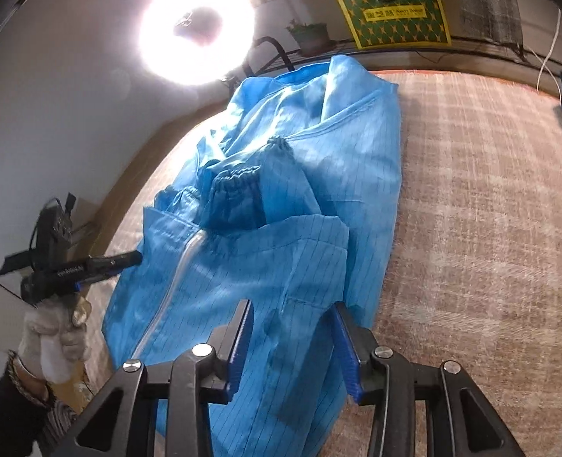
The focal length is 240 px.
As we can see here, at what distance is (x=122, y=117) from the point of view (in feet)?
5.96

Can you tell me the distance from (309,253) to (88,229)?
8.204ft

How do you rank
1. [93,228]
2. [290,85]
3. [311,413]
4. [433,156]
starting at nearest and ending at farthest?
[311,413], [433,156], [290,85], [93,228]

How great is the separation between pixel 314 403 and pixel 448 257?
122mm

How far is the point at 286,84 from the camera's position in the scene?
1.291 feet

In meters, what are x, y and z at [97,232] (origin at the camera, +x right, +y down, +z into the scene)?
(-1.611, 0.019, 1.625)

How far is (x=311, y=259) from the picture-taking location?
128mm

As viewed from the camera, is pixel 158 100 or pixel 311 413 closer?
pixel 311 413

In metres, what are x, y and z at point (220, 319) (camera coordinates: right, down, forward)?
(-0.044, 0.066, 0.161)

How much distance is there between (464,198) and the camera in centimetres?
13.9

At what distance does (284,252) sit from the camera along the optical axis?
0.15m

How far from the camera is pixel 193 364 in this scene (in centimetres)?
6.5

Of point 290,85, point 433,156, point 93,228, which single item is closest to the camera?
point 433,156

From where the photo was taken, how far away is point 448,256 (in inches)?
5.02

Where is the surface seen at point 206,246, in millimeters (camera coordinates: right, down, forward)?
(-70, 16, 213)

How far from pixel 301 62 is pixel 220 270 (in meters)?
0.96

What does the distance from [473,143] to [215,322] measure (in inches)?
10.69

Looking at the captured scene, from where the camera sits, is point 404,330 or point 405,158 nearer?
point 404,330

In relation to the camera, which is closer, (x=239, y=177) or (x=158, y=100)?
(x=239, y=177)

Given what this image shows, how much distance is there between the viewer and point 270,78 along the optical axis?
406 millimetres

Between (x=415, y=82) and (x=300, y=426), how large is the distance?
377mm

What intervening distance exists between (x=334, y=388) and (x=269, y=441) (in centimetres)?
4.8

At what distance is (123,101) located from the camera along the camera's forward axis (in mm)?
1749
